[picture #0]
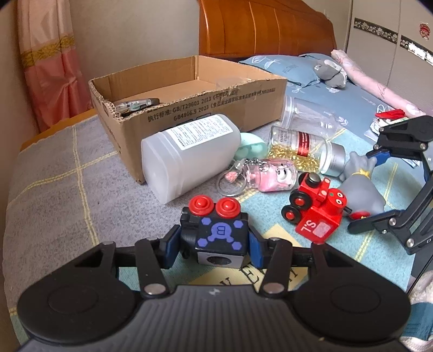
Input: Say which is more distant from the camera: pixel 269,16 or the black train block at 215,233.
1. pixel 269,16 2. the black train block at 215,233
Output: 1
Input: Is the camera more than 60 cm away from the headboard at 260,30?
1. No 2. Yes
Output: 2
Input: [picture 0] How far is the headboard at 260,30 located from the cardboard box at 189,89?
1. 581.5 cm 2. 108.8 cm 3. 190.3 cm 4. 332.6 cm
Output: 2
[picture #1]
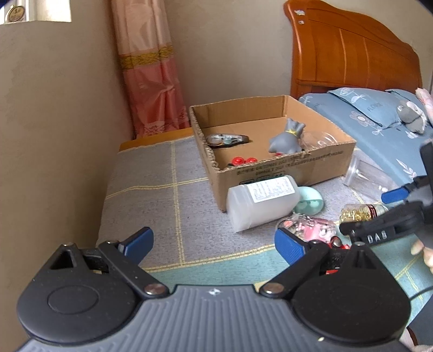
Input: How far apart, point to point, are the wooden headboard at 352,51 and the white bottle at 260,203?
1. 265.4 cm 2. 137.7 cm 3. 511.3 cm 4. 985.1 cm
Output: 2
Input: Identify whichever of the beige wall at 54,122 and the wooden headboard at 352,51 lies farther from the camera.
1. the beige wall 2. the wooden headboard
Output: 2
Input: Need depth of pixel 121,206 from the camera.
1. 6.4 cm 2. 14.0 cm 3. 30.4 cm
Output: 3
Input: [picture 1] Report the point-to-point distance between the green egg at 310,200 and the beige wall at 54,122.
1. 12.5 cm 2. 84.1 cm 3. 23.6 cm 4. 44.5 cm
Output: 4
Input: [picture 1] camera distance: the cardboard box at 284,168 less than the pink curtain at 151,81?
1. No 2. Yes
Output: 2
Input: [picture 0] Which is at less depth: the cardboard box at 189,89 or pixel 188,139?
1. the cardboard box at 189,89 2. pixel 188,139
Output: 2
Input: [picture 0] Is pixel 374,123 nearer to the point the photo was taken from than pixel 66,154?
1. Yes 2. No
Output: 2
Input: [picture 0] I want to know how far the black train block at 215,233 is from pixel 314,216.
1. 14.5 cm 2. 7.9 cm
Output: 2
